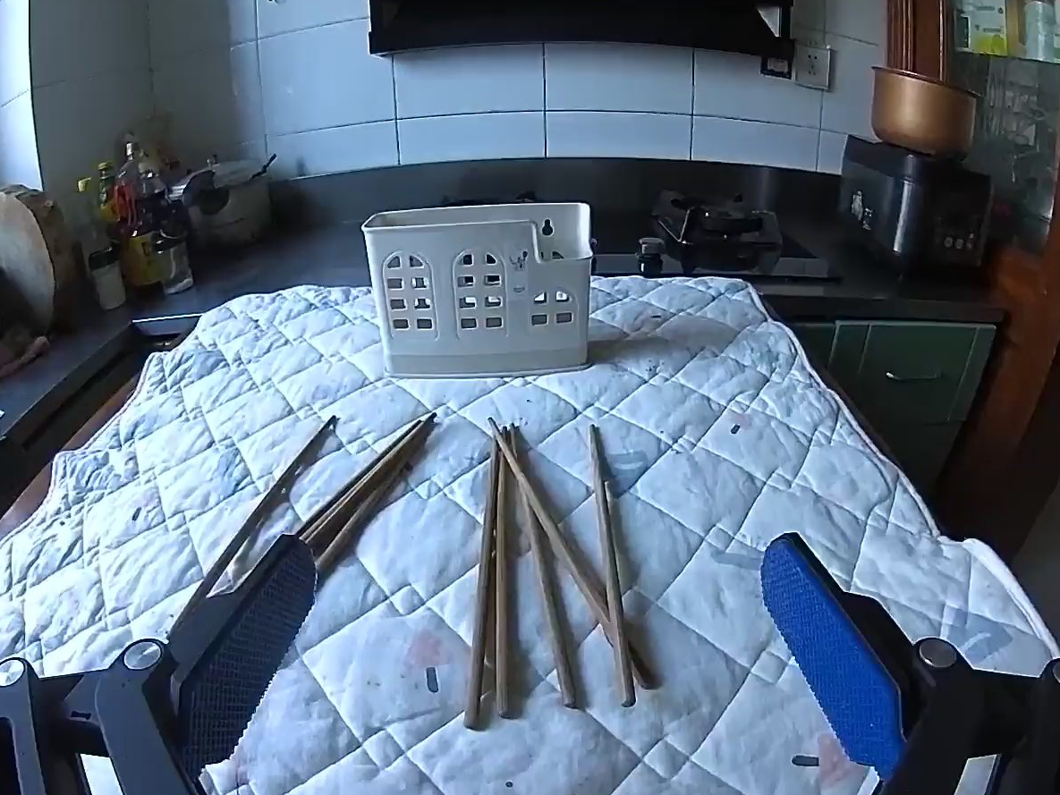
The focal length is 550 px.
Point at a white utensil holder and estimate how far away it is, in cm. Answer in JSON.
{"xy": [478, 291], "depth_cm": 46.2}
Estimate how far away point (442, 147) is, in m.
1.14
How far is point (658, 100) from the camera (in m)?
1.08
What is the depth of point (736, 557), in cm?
30.5
